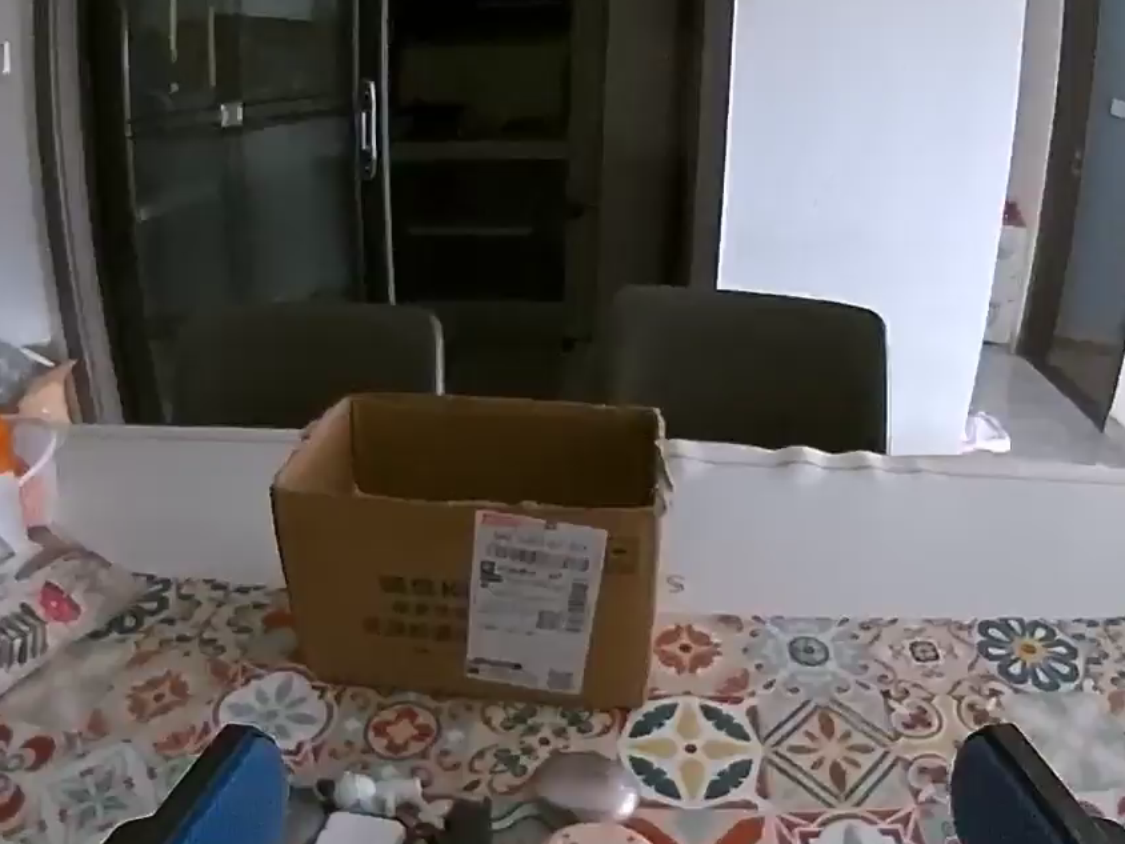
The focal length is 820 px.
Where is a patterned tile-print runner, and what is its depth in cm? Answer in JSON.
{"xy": [787, 756], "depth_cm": 49.1}
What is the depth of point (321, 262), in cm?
172.9
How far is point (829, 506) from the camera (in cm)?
77.0
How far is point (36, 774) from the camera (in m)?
0.422
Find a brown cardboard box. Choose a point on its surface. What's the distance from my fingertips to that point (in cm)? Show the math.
Where the fingertips would meet: at (623, 725), depth: about 12.9 cm
Brown cardboard box: at (453, 539), depth: about 46.6 cm
Ahead = object depth - fingertip depth = 46.6 - 12.9 = 33.7 cm
Right of the fingertips: about -9.5 cm
Down from the fingertips: about -1.3 cm
Distance = sqrt(ahead^2 + right^2 + down^2) = sqrt(33.7^2 + (-9.5)^2 + (-1.3)^2) = 35.0 cm
